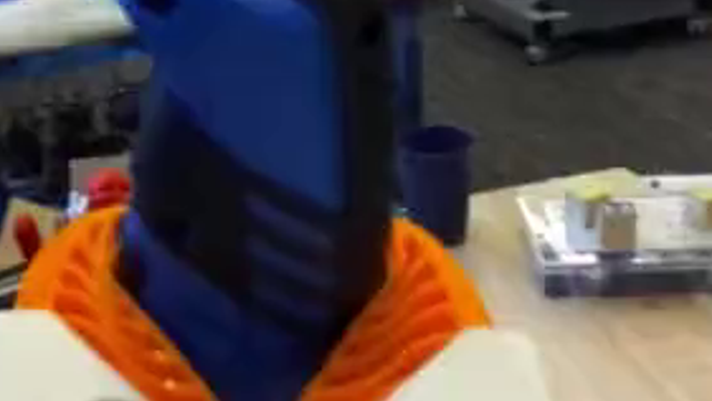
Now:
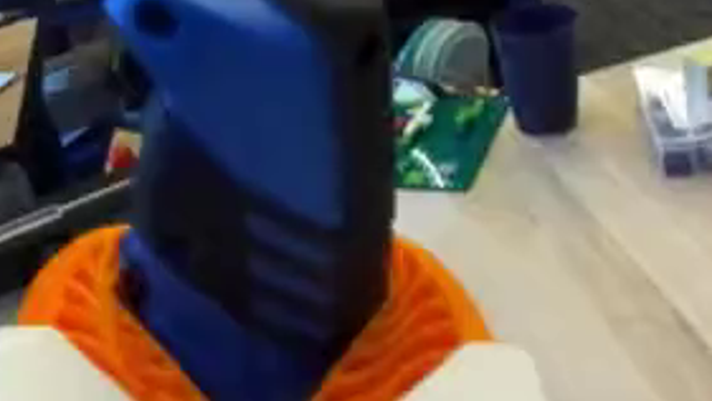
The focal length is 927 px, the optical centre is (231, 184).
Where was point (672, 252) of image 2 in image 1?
[550, 367]
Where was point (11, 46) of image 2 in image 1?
out of view
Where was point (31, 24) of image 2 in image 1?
out of view
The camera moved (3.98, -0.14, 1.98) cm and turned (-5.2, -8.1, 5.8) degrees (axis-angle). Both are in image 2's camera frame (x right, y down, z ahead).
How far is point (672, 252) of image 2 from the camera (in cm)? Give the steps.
Same point in image 1: (550, 367)
Lens distortion: small
With the camera's turn undone = (550, 367) rotated by (5.2, 8.1, -5.8) degrees = (714, 248)
Shift in x = 714 − 672 = 42 px
Pixels from centre = 714 − 231 = 483 px
Depth = (focal length × move right − pixels from centre × move ahead) / shift = (927 × 3.98 − 483 × 1.98) / 42 = (3689.46 − 956.34) / 42 = 2733.12 / 42 = 65.1 cm
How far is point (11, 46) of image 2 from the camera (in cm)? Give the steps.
Same point in image 1: out of view, so can't triangulate
Depth by eye ≈ 178.9 cm
